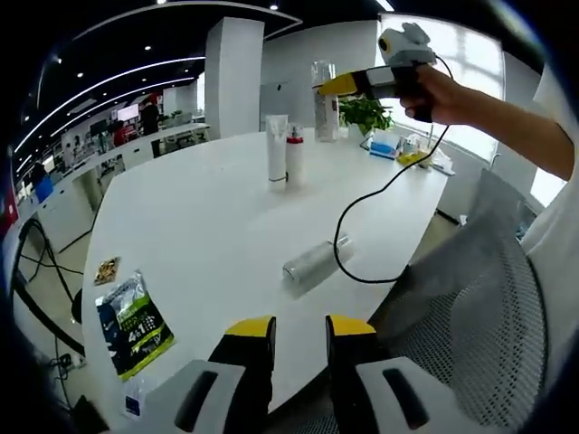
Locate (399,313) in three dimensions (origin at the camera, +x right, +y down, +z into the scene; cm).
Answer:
(13.6, 11.5, 21.2)

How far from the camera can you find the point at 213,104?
7.515 ft

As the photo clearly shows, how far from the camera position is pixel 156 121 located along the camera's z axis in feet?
9.417

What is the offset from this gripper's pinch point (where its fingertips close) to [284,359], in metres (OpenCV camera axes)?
(-0.012, 0.090, 0.044)

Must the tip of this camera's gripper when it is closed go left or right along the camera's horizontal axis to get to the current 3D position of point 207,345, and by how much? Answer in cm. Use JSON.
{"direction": "left", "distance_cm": 9.9}

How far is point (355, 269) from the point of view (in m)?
0.279

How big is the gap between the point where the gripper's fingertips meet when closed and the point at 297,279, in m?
0.129

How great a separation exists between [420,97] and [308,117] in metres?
3.103

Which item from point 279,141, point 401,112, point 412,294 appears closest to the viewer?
point 412,294

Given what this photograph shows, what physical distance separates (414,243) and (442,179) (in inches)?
27.85

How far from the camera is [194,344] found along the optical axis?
16.5 centimetres

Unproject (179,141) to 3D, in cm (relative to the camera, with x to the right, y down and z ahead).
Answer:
(-256.9, -187.6, 326.5)

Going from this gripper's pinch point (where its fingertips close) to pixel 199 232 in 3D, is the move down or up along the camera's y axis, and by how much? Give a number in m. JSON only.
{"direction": "up", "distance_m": 0.041}

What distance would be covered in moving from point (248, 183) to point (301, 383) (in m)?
0.470

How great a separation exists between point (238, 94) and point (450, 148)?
2.997m

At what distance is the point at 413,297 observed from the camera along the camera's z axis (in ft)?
0.749

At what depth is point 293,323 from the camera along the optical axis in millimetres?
206

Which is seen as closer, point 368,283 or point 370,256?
point 368,283

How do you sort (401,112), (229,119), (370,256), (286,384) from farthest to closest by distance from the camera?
(229,119) → (401,112) → (370,256) → (286,384)

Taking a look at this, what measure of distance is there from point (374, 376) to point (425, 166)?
3.472 feet

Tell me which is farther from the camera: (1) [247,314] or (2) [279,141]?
(2) [279,141]

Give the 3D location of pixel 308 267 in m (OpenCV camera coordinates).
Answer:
(0.014, 0.055, 0.262)

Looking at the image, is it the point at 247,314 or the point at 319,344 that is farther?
the point at 247,314

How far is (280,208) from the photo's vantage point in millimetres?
404

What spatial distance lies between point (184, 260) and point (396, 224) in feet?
1.390

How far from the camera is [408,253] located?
0.311 metres

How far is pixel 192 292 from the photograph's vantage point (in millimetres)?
222
